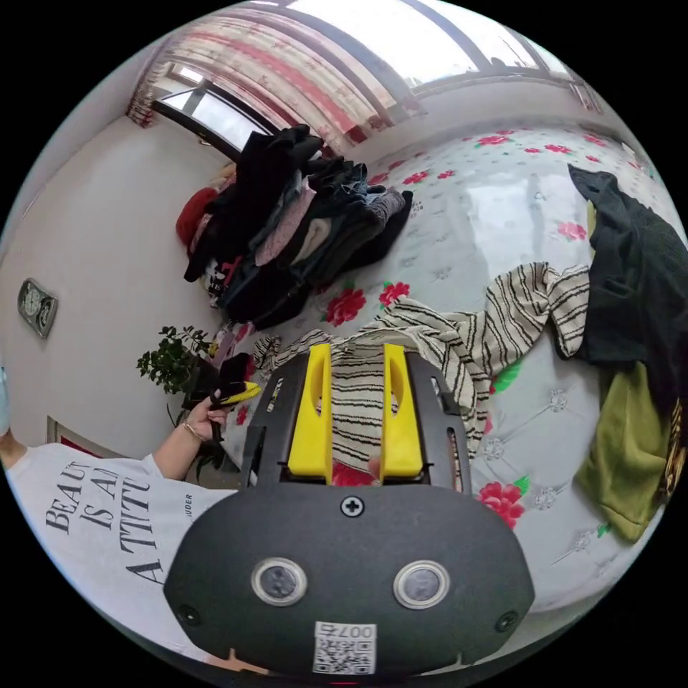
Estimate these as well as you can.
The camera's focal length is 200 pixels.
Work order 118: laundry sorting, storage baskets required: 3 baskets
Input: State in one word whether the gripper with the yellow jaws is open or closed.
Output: Open
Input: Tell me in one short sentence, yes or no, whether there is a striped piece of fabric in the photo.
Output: Yes, there is a striped piece of fabric in the photo.
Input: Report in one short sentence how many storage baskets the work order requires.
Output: The work order requires 3 baskets.
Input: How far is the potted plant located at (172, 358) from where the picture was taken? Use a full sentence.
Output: From where the picture was taken, the potted plant located at (172, 358) is about 81.2 cm away.
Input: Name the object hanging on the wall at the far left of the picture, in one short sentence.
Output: It is a clock.
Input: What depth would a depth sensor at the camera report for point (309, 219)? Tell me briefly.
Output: In camera coordinates, point (309, 219) has a depth of 44.4 cm.
